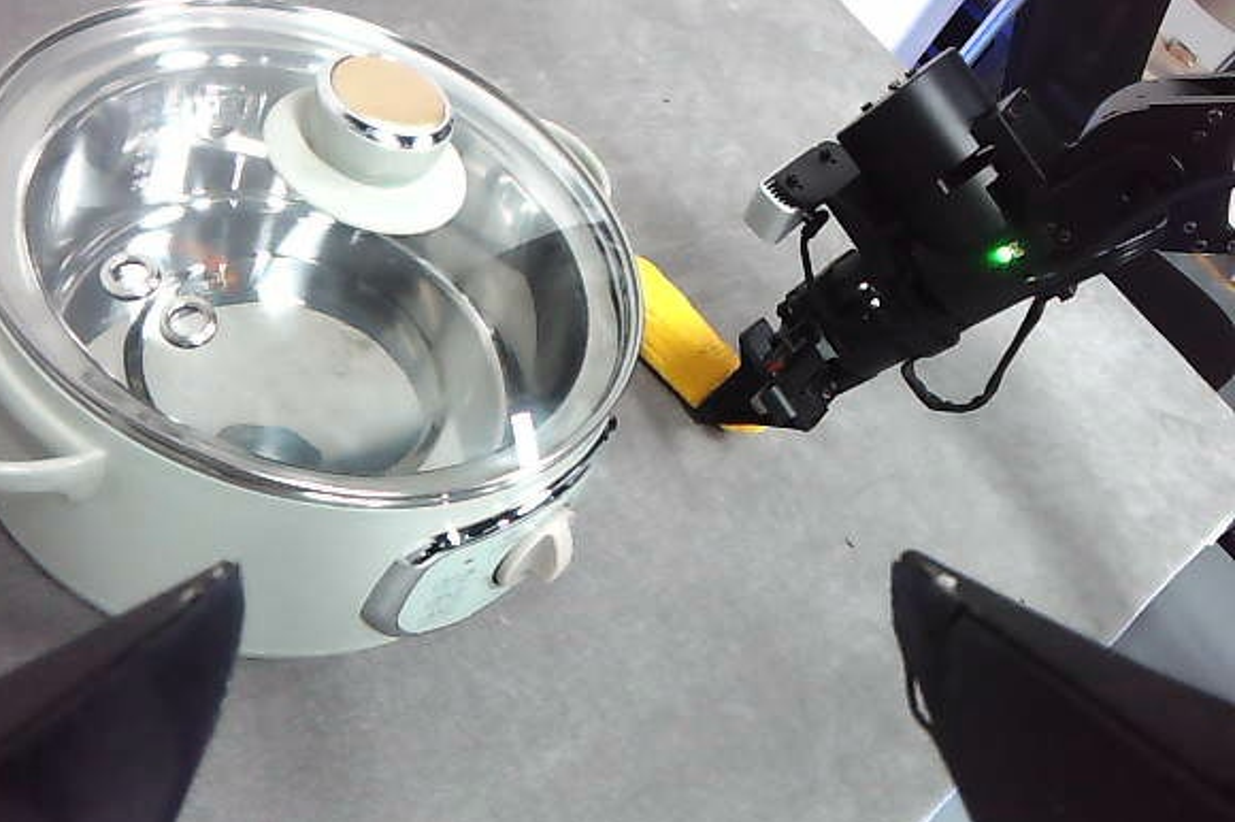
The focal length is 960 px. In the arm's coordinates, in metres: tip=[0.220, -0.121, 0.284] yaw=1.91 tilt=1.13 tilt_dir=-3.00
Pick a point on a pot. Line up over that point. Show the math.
Pot: pixel (130, 520)
Where the gripper would land: below the image
Error right in the image: about -0.076 m
Error up in the image: about 0.103 m
Image right, in the arm's axes = (cos(yaw), sin(yaw)) = (cos(1.91), sin(1.91)) = (-0.333, 0.943)
Image up, in the arm's axes = (-sin(yaw), cos(yaw)) = (-0.943, -0.333)
Move = error right * image right + error up * image up = -0.076 * (-0.333, 0.943) + 0.103 * (-0.943, -0.333) = (-0.072, -0.106) m
Target = tip + move = (0.220, -0.121) + (-0.072, -0.106) = (0.148, -0.227) m
Length of the move = sqrt((-0.072)^2 + (-0.106)^2) = 0.128 m
Lined up already (within 0.02 m)? 0.128 >= 0.02, so no
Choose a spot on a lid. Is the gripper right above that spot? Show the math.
Lid: pixel (301, 241)
Where the gripper would land: below the image
Error right in the image: about -0.051 m
Error up in the image: about 0.287 m
Image right, in the arm's axes = (cos(yaw), sin(yaw)) = (cos(1.91), sin(1.91)) = (-0.333, 0.943)
Image up, in the arm's axes = (-sin(yaw), cos(yaw)) = (-0.943, -0.333)
Move = error right * image right + error up * image up = -0.051 * (-0.333, 0.943) + 0.287 * (-0.943, -0.333) = (-0.254, -0.144) m
Target = tip + move = (0.220, -0.121) + (-0.254, -0.144) = (-0.034, -0.265) m
Length of the move = sqrt((-0.254)^2 + (-0.144)^2) = 0.292 m
Lined up (within 0.02 m)? 0.292 >= 0.02, so no
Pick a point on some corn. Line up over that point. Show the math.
Corn: pixel (676, 331)
Where the gripper would land: below the image
Error right in the image: about 0.159 m
Error up in the image: about 0.330 m
Image right, in the arm's axes = (cos(yaw), sin(yaw)) = (cos(1.91), sin(1.91)) = (-0.333, 0.943)
Image up, in the arm's axes = (-sin(yaw), cos(yaw)) = (-0.943, -0.333)
Move = error right * image right + error up * image up = 0.159 * (-0.333, 0.943) + 0.330 * (-0.943, -0.333) = (-0.364, 0.040) m
Target = tip + move = (0.220, -0.121) + (-0.364, 0.040) = (-0.144, -0.081) m
Length of the move = sqrt((-0.364)^2 + 0.040^2) = 0.366 m
Lined up already (within 0.02 m)? 0.366 >= 0.02, so no
